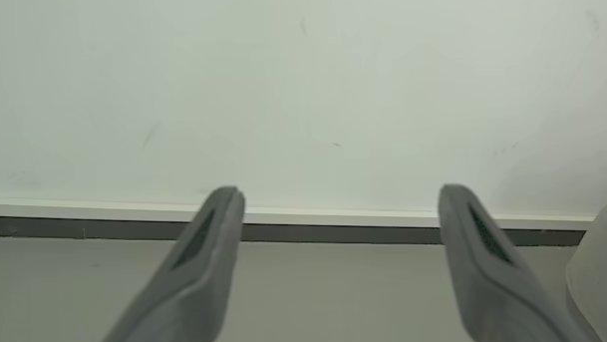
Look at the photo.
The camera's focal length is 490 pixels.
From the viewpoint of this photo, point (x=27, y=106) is 67.8cm away.
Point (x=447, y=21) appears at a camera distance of 67.0cm.
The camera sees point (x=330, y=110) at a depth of 72.8cm.
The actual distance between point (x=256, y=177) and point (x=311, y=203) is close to 10.6cm.
